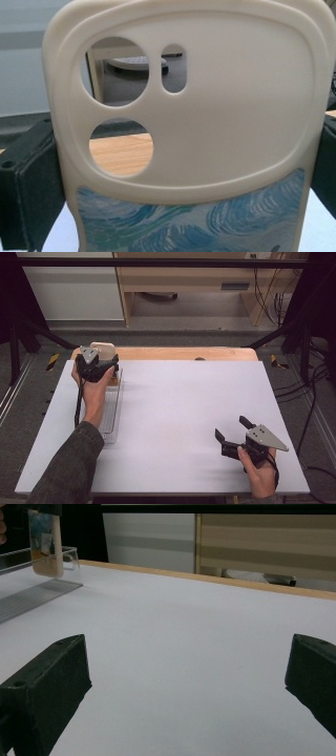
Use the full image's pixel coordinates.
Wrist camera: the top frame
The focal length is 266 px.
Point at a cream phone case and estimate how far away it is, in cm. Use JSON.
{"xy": [206, 95], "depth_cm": 7.2}
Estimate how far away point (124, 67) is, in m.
1.836
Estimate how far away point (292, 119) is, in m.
0.076
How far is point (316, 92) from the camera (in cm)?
7.4
